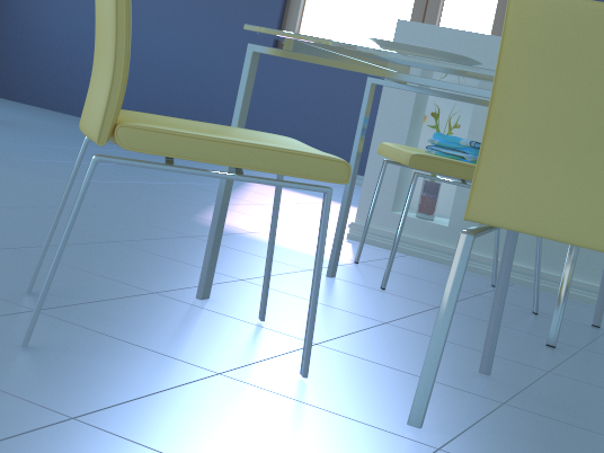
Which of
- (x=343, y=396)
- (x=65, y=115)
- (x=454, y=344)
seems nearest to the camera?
(x=343, y=396)

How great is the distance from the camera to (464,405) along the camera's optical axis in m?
1.76

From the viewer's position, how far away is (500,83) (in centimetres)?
152

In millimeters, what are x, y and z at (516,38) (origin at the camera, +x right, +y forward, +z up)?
(326, 1484, 285)

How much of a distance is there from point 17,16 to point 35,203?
4.52 metres

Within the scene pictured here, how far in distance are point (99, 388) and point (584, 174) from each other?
77cm

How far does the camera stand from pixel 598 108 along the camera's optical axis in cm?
144

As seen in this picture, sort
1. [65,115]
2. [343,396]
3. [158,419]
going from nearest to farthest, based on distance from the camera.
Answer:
[158,419] → [343,396] → [65,115]

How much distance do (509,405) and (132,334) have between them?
0.68m

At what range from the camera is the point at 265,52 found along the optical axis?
2086 mm

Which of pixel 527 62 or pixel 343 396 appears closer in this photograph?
pixel 527 62

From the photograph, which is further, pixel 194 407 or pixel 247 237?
pixel 247 237

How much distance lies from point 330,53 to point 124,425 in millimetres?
1108

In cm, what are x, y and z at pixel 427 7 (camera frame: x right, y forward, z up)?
(74, 577, 129)

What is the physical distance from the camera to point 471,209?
1562 mm

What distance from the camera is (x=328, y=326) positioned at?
216 cm

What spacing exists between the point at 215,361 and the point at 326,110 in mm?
4411

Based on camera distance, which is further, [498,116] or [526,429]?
[526,429]

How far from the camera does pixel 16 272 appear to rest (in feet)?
6.91

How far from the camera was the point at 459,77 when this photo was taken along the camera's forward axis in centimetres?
213

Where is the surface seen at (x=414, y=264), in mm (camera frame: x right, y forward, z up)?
(368, 3280, -124)

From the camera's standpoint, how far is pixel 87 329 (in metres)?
1.78

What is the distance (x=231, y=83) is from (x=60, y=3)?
1490mm
